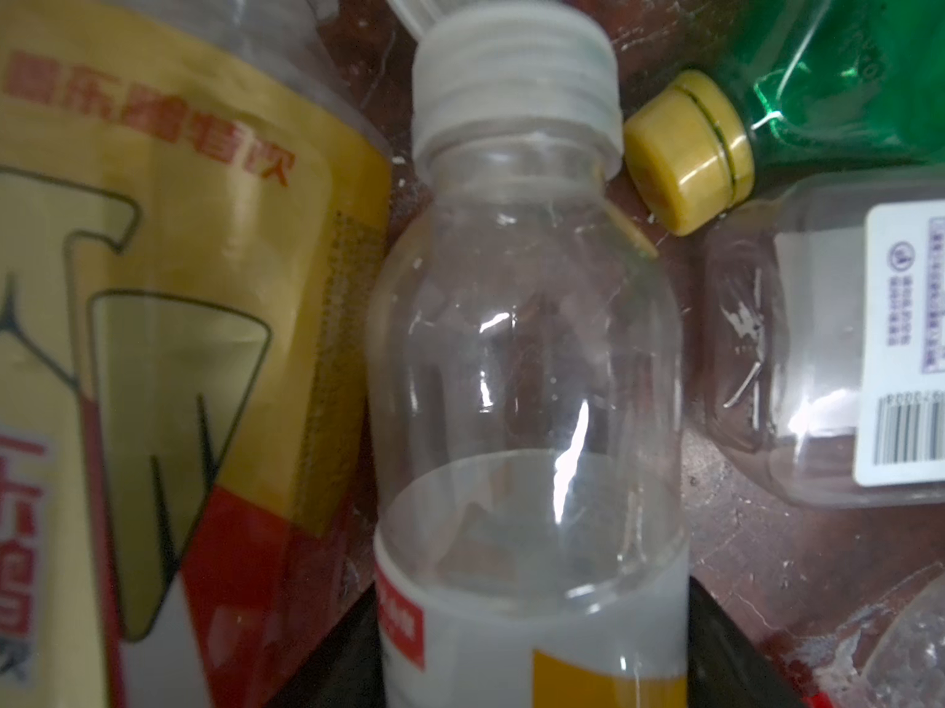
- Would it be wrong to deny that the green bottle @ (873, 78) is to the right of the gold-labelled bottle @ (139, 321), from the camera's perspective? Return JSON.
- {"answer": "yes"}
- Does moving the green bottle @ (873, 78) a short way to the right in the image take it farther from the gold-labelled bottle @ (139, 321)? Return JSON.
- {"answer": "yes"}
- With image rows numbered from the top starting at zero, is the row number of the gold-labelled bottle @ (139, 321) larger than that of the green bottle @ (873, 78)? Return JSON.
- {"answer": "yes"}
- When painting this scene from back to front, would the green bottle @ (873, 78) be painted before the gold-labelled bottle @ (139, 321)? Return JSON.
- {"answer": "yes"}
